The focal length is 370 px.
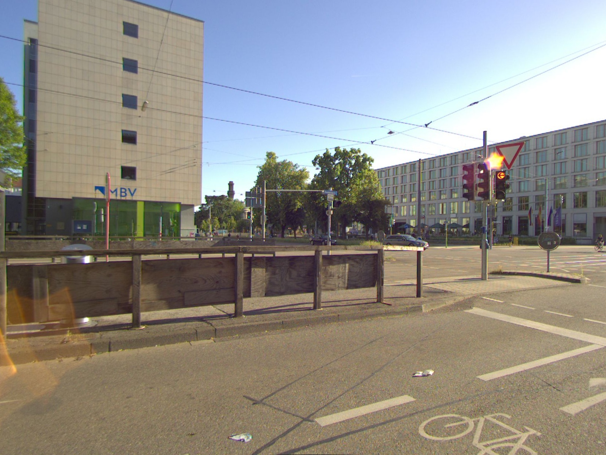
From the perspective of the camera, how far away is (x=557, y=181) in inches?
3013

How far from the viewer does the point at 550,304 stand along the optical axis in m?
7.58

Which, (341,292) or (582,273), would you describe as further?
(582,273)

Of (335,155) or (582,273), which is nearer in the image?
(582,273)

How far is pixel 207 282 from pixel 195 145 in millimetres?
36302

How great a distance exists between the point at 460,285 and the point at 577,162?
8285 cm

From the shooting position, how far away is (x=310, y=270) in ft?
21.2

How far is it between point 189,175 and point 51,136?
469 inches

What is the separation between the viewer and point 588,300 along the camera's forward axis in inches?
312

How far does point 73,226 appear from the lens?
30.2 meters

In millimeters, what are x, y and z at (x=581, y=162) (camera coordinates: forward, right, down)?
(72645, 55656, -12476)

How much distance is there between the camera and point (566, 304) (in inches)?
294

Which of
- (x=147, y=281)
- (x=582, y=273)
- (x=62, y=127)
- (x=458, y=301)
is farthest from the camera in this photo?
(x=62, y=127)

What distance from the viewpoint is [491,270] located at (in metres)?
13.6

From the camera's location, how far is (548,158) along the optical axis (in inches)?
3065

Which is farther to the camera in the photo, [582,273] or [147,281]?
[582,273]

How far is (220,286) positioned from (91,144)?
35.3 m

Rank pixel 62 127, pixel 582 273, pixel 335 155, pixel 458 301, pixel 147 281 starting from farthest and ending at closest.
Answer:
1. pixel 335 155
2. pixel 62 127
3. pixel 582 273
4. pixel 458 301
5. pixel 147 281

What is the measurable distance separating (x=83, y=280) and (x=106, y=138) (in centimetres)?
3537

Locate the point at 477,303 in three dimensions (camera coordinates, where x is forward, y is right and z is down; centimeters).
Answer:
(760, 361, 151)

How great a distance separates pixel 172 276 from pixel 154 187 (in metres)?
34.9

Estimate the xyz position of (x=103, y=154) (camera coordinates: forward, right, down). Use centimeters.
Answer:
(3535, -1853, -650)

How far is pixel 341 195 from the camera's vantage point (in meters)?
63.8
